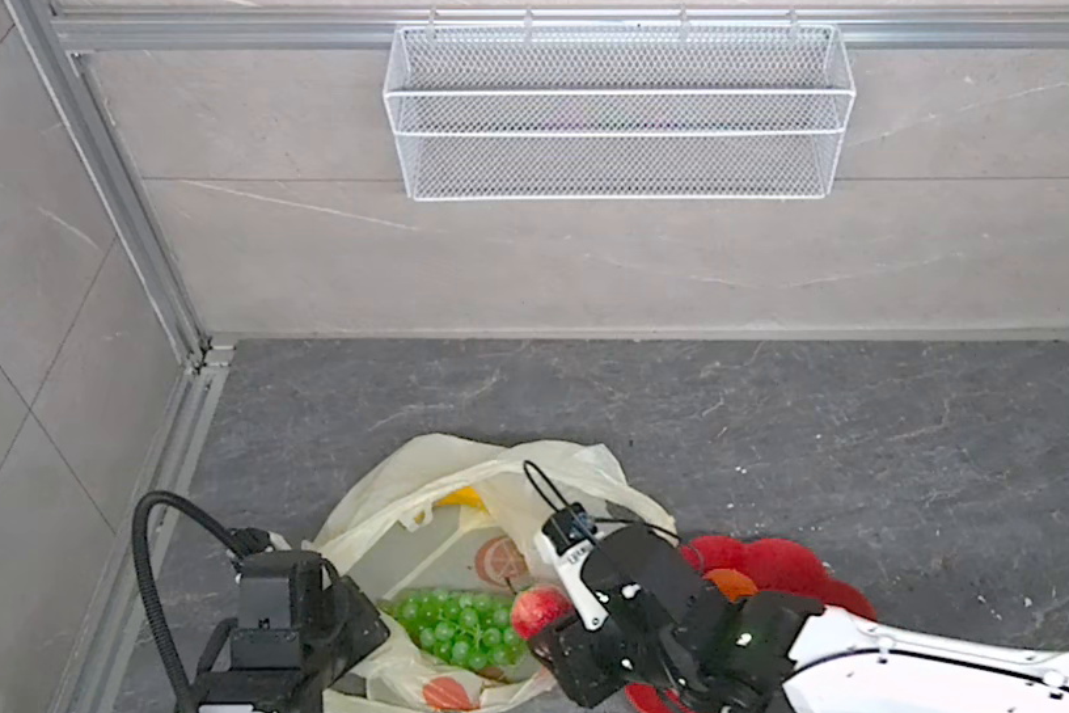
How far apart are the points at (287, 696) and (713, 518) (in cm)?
54.6
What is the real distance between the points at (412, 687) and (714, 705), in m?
0.335
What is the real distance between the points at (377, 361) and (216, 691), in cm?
63.8
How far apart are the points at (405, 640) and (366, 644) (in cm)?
7.1
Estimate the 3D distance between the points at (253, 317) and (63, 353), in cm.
28.5
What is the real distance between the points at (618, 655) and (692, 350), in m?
0.581
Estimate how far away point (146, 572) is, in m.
0.644
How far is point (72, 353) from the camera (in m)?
1.005
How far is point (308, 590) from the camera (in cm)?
70.4
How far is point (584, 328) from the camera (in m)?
1.257
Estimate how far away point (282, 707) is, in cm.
61.6
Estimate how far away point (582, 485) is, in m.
0.919
